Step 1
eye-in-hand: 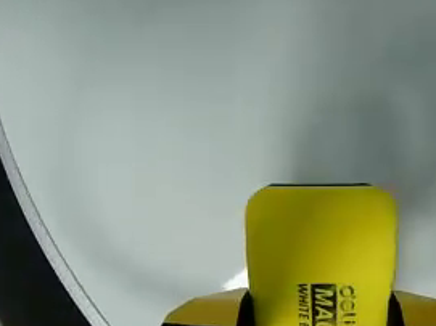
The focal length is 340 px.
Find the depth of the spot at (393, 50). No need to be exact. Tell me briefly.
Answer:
About 147 millimetres.
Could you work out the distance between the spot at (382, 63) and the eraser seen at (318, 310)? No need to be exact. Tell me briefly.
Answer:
approx 124 millimetres
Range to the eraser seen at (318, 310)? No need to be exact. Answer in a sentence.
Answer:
It's roughly 90 millimetres from the lens.
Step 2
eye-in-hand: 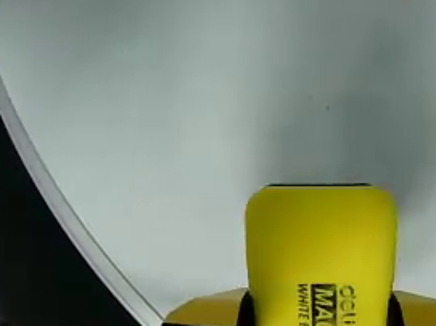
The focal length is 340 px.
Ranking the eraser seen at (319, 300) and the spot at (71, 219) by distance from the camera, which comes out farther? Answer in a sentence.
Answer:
The spot at (71, 219) lies farther out.
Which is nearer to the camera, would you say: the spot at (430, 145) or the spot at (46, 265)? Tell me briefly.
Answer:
Looks like the spot at (430, 145).
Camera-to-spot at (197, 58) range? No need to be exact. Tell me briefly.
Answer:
188 millimetres.
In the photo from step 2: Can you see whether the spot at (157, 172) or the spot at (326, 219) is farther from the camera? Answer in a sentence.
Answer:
It's the spot at (157, 172).
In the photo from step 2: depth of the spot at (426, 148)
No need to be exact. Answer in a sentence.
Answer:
That's 150 millimetres.
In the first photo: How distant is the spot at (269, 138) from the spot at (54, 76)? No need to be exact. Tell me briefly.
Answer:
Approximately 168 millimetres.
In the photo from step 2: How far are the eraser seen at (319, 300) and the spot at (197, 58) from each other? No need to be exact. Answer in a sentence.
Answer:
I'd say 146 millimetres.
